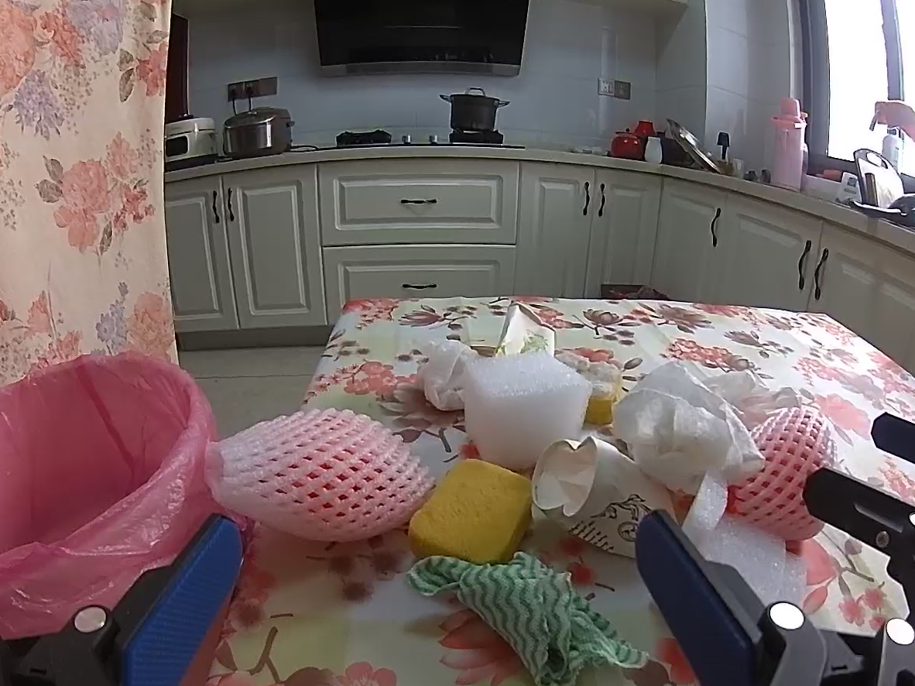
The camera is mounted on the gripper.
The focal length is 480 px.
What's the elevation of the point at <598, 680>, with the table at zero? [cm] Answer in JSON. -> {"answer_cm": 0.0}
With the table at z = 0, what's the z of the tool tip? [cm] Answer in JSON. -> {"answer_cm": 10.9}
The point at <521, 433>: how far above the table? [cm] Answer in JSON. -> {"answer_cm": 3.7}
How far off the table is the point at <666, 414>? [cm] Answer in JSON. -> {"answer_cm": 7.9}
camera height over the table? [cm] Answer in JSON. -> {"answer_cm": 20.3}
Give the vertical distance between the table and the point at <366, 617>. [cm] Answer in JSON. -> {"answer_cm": 0.0}
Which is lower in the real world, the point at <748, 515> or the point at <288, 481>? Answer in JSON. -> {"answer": "point at <748, 515>"}
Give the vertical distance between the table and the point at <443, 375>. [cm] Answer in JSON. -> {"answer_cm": 3.5}
